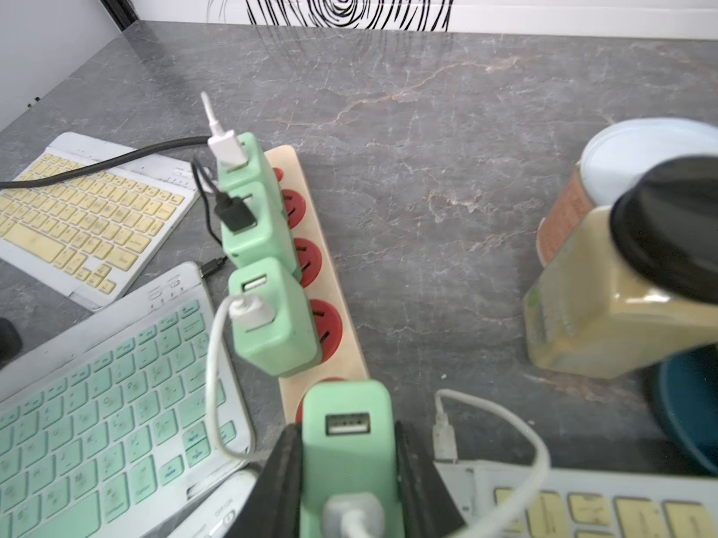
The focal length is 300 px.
Give the 3D distance separating the point at (102, 329) and the point at (632, 88). I'd say 46.3 cm.
So which is further, the point at (632, 88) or the point at (199, 460)? Probably the point at (632, 88).
What is the distance between the camera and the point at (336, 221)? Depth: 24.0 cm.
How far does the camera sit from the point at (102, 329)? About 21.8 cm.
What's the z-distance of the point at (582, 203) from the camera? 15.5 cm, roughly.
Is the camera closer to the point at (157, 277) than to the point at (217, 50)? yes
Find the distance between the point at (217, 50) and the point at (157, 277). Straight line: 33.5 cm.
